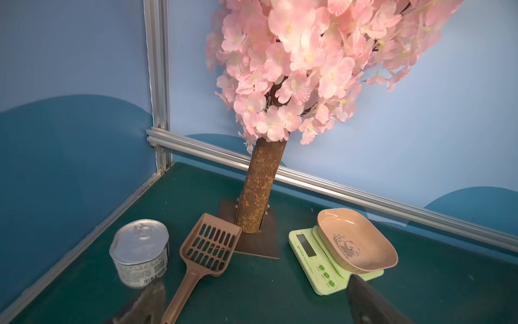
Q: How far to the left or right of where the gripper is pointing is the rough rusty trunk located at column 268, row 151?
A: right: 20 mm
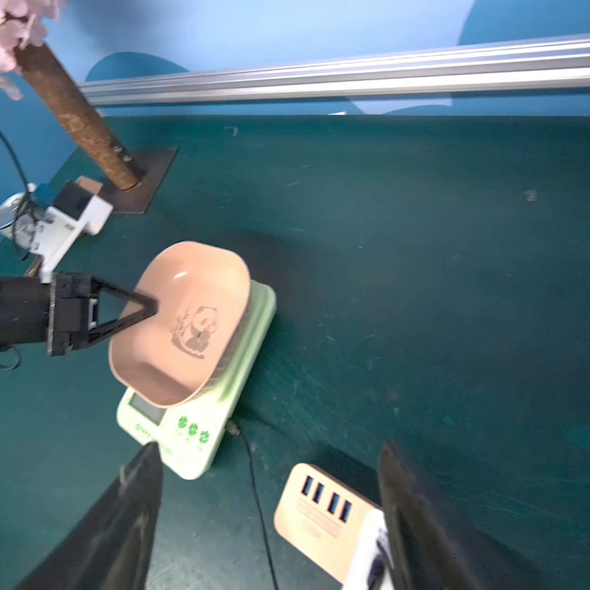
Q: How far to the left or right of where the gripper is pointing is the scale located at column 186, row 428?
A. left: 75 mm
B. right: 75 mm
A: A
